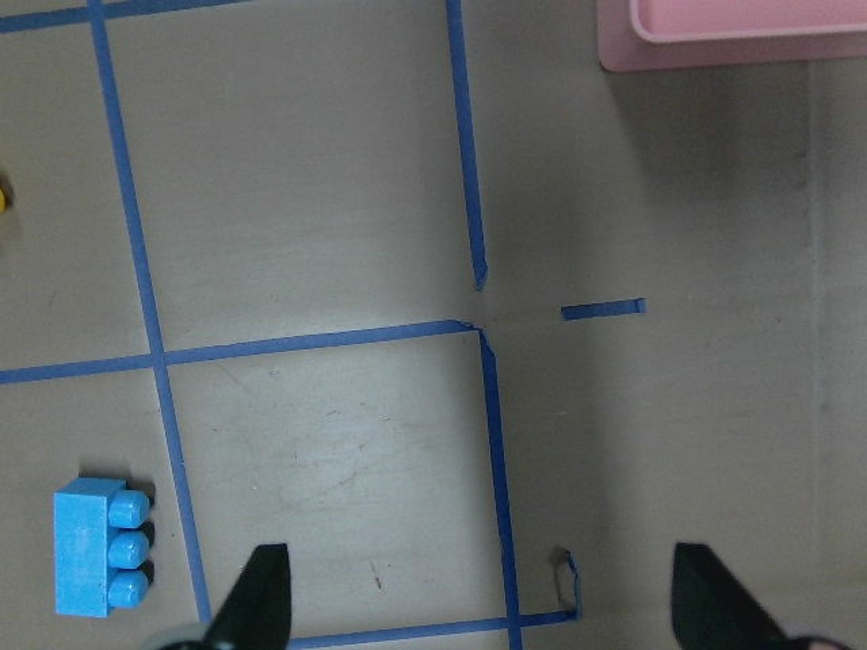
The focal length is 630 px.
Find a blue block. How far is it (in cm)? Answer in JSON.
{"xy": [100, 549], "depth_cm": 45.0}
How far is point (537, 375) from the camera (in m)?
0.463
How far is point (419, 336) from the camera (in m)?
0.458
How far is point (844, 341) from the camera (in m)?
0.460
